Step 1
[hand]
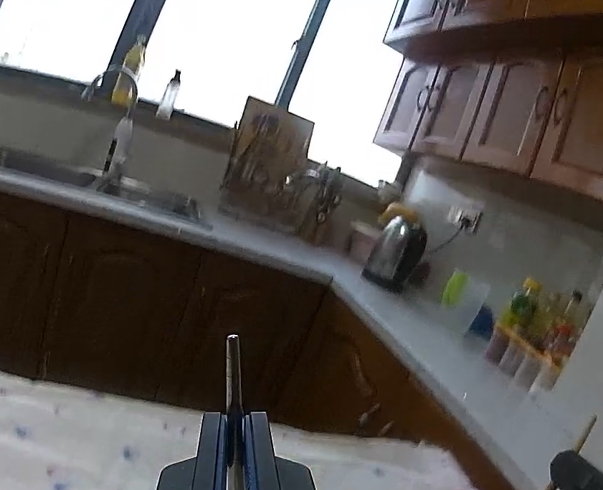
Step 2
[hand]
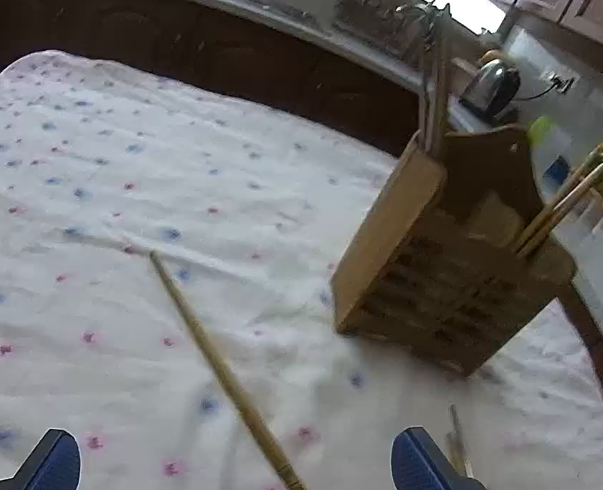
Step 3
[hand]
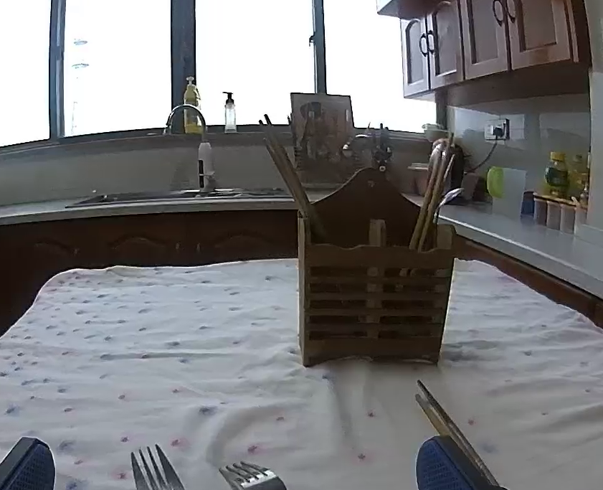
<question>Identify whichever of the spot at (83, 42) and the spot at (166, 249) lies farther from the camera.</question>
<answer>The spot at (83, 42)</answer>
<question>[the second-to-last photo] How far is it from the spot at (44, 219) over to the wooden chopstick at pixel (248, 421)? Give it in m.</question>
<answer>About 0.21 m</answer>
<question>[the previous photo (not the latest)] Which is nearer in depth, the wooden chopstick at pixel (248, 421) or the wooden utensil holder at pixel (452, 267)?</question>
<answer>The wooden chopstick</answer>
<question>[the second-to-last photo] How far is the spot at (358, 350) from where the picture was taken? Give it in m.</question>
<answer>About 0.34 m</answer>
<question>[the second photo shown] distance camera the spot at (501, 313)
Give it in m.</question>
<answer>About 0.34 m</answer>
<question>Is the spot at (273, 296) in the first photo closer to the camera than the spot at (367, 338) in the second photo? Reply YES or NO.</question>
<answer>NO</answer>
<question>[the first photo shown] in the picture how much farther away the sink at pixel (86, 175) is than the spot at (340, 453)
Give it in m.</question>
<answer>About 0.89 m</answer>
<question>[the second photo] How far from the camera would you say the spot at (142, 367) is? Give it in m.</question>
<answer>About 0.24 m</answer>
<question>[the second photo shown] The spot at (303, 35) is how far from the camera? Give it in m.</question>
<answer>About 1.20 m</answer>
